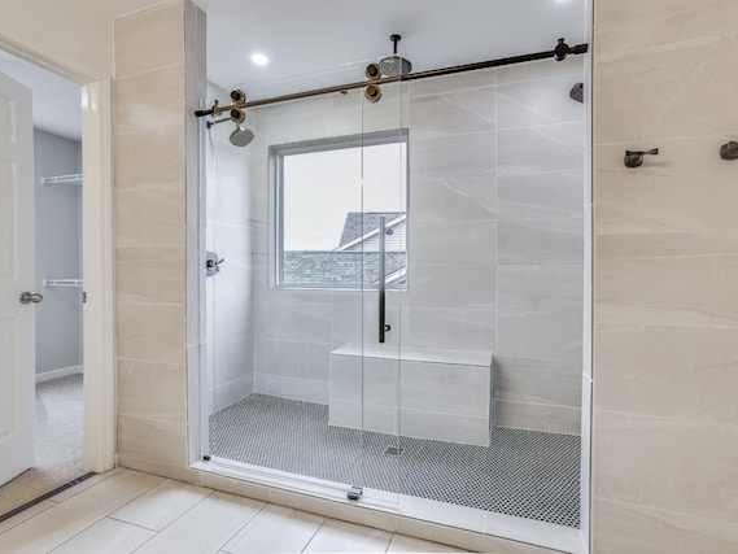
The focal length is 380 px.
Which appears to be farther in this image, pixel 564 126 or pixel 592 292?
pixel 564 126

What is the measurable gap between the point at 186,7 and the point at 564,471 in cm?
300

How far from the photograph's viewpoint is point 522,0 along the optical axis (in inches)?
73.3

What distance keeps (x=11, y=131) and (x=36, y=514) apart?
175cm

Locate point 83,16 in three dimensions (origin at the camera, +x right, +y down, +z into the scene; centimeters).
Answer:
(-137, -125, 190)

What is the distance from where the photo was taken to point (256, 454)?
2032mm

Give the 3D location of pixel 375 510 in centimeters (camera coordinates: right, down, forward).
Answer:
(3, 95, 157)

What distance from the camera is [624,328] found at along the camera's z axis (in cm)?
123

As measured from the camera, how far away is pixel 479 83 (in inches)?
98.6

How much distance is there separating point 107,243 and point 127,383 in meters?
0.73

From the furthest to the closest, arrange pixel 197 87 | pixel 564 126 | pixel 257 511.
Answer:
pixel 564 126
pixel 197 87
pixel 257 511

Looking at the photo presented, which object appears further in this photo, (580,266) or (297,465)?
(580,266)

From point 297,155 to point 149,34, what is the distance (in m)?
0.91

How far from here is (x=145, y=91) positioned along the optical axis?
1.97m

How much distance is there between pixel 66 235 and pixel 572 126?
4.59 metres

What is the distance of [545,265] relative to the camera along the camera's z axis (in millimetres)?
2384

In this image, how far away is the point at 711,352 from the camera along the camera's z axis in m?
1.14

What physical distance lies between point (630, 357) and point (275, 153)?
188cm

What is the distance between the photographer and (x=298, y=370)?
220 cm

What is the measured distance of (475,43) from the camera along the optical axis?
222 cm

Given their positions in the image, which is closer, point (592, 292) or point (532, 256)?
point (592, 292)

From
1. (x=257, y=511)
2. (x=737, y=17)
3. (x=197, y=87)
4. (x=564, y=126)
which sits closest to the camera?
(x=737, y=17)

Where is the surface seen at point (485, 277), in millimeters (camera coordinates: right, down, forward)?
(780, 0, 2515)
